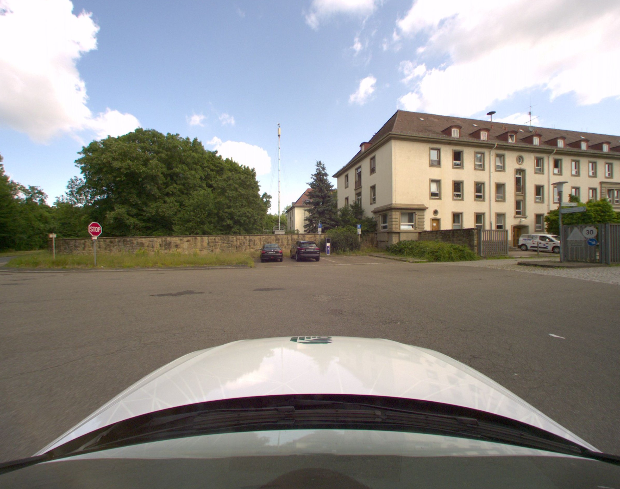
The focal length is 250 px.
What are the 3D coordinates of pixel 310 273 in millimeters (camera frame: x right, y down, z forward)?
(28, 1290, 11625)

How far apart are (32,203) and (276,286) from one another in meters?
97.1

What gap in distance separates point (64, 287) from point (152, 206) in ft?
99.7

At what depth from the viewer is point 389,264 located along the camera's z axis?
52.4 ft

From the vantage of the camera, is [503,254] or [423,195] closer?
[503,254]

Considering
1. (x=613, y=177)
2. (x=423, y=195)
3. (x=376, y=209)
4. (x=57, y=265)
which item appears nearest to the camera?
(x=57, y=265)

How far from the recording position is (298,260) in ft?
64.8

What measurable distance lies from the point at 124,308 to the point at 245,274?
6.27 meters

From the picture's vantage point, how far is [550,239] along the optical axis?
2434 centimetres

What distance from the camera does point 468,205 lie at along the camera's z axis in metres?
28.4

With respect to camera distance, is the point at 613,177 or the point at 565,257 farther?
the point at 613,177

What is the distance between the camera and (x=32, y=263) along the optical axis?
57.4 feet

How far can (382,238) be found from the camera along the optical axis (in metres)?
28.0

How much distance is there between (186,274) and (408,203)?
22.5 metres

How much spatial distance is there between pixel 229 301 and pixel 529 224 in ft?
123

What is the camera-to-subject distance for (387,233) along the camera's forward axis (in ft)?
88.5

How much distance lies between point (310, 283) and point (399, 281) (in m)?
3.13

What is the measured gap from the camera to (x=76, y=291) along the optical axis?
7603mm

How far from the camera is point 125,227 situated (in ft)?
114

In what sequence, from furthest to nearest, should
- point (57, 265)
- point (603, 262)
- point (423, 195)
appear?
1. point (423, 195)
2. point (57, 265)
3. point (603, 262)

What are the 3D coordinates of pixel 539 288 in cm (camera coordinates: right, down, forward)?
(690, 130, 770)

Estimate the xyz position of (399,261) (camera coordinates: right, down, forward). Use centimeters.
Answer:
(648, 125, 1843)

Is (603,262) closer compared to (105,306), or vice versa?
(105,306)
